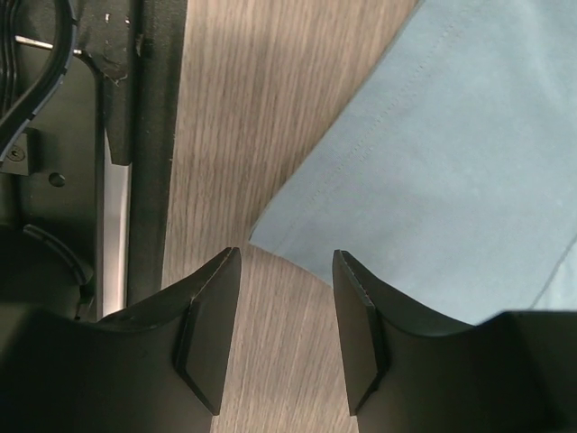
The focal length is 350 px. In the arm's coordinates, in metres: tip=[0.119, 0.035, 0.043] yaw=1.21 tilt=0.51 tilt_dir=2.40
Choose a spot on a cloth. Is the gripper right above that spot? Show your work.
Cloth: pixel (442, 178)
Spot straight below the gripper: (269, 222)
Gap right in the picture ≈ 0.095 m
Gap up in the picture ≈ 0.020 m
Picture right, in the arm's axes = (cos(yaw), sin(yaw)) = (cos(1.21), sin(1.21)) = (0.353, 0.936)
Picture up, in the arm's axes = (-sin(yaw), cos(yaw)) = (-0.936, 0.353)
Move = gap right × picture right + gap up × picture up = 0.095 × (0.353, 0.936) + 0.020 × (-0.936, 0.353) = (0.015, 0.096) m
New position = tip + move = (0.119, 0.035) + (0.015, 0.096) = (0.134, 0.131) m
Distance to move = √(0.015² + 0.096²) = 0.097 m
Lined up (within 0.02 m)? 0.097 ≥ 0.02, so no
